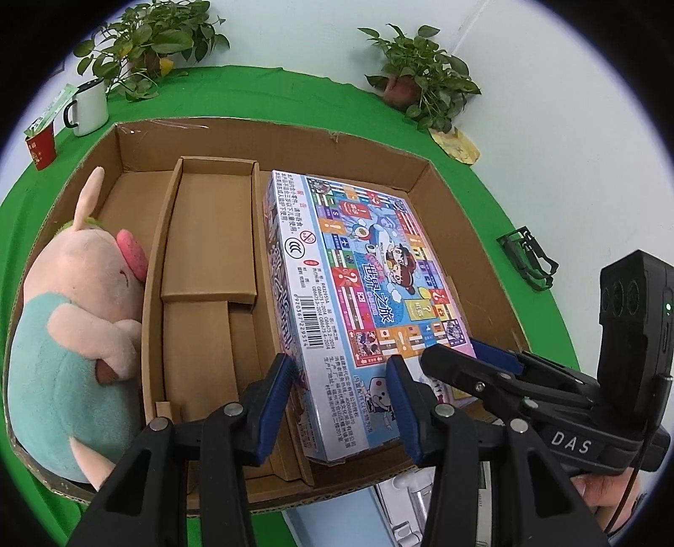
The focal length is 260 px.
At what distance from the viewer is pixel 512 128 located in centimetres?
53.1

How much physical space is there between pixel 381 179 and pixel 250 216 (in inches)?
9.49

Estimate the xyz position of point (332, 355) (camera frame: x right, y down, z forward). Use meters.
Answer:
(-0.004, 0.030, 0.118)

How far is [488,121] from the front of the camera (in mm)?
607

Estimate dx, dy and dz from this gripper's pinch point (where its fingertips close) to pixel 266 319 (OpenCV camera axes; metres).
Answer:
(-0.046, -0.017, 0.024)

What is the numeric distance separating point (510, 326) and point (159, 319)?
32.0cm

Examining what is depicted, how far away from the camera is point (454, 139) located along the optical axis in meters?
0.748

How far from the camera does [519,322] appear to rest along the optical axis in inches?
9.00

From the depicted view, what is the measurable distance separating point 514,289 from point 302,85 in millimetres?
816

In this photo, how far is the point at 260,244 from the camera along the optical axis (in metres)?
0.174

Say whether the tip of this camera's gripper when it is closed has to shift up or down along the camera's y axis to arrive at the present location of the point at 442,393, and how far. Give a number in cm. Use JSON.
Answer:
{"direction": "down", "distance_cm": 2.7}

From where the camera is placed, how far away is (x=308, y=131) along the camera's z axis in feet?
0.907

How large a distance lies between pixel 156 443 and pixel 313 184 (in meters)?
0.178

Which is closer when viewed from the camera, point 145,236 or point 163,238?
point 163,238

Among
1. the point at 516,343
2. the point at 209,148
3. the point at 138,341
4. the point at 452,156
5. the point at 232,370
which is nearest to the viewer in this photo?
the point at 138,341

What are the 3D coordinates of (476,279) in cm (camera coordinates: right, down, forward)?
(16.5, -1.4, 28.2)

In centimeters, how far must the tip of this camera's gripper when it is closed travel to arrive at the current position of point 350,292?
3.6

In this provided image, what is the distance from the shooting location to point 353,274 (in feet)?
0.486

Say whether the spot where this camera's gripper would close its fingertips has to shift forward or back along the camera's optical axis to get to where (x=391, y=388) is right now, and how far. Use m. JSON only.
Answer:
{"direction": "back", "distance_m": 0.026}

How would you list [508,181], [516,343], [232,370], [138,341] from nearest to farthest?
[138,341]
[232,370]
[516,343]
[508,181]

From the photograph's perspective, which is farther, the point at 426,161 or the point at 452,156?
the point at 452,156

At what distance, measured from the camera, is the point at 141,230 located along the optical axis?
0.679 feet

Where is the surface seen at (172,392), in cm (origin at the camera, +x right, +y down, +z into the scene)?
(-10.4, 6.3, 12.7)

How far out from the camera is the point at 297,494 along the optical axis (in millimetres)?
102

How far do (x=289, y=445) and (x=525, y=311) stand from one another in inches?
17.91

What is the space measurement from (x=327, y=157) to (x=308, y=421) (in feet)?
1.045
